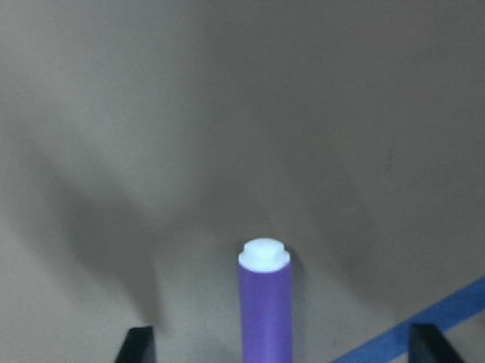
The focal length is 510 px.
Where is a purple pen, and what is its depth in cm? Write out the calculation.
Pixel: (265, 261)
Endpoints: (242, 332), (290, 330)
Span in the image = √((290 - 242)² + (332 - 330)²) = 48 px
Real span ≈ 1.4 cm
Distance = focal length × real span / span in the image = 510 × 1.4 / 48 = 14.9 cm
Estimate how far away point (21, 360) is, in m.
0.174
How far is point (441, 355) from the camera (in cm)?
12.9
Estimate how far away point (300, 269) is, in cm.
16.1
